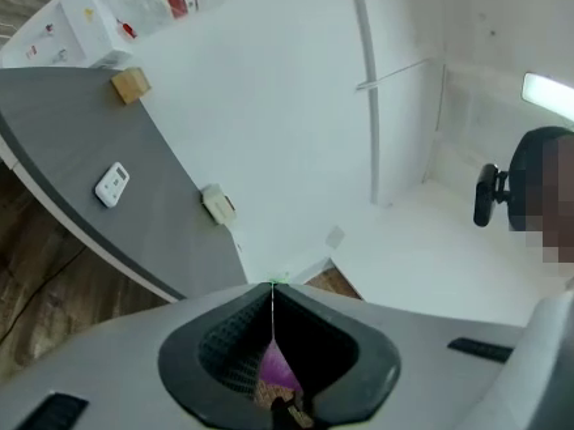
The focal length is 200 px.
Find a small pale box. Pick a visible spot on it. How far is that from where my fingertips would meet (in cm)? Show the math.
Where the fingertips would meet: pixel (280, 279), depth ≈ 11.0 cm
Small pale box: pixel (217, 204), depth ≈ 105.6 cm
Forward = object depth − fingertip depth = 105.6 − 11.0 = 94.6 cm
Right of the fingertips ≈ -27.6 cm
Down from the fingertips ≈ 3.4 cm
Straight-line distance = √(forward² + right² + down²) = √(94.6² + (-27.6)² + 3.4²) = 98.6 cm
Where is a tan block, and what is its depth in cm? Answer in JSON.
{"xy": [128, 88], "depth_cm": 57.5}
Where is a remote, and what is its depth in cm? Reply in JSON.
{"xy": [111, 184], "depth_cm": 32.6}
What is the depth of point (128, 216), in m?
0.37
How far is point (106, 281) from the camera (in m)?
0.89
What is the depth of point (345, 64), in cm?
106.8
